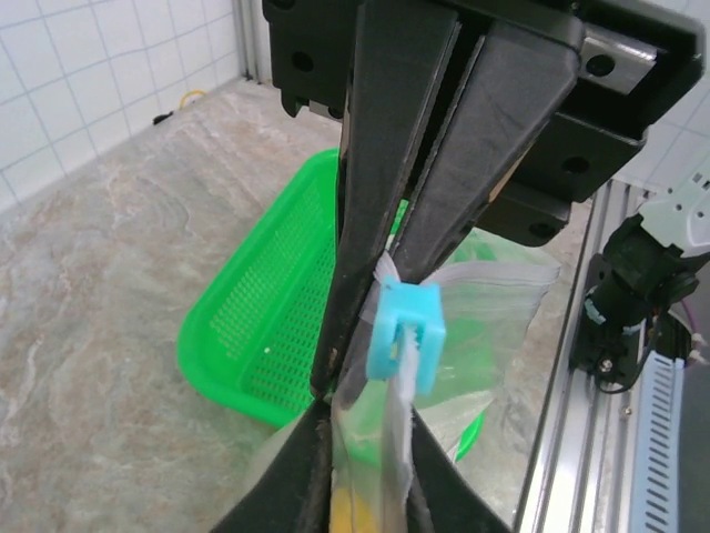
> Not the pixel distance, the real one: how far is the pale-blue slider at (405, 334) from the surface at (252, 333)? I need it in inches. Use a full sentence.
The vector from the pale-blue slider at (405, 334) to the surface at (252, 333) has a length of 16.4 in.
> The pale-blue slider at (405, 334) — depth? I need it in inches. Use a full sentence.
In camera coordinates, the pale-blue slider at (405, 334) has a depth of 2.9 in.
> What's nearer the camera in this picture, the surface at (252, 333) or the surface at (377, 99)? Use a full sentence.
Of the surface at (252, 333) and the surface at (377, 99), the one in front from the camera's view is the surface at (377, 99).
> Depth reading at the surface at (687, 54)? I need it in inches. Use a full sentence.
Measured from the camera, the surface at (687, 54) is 3.8 in away.
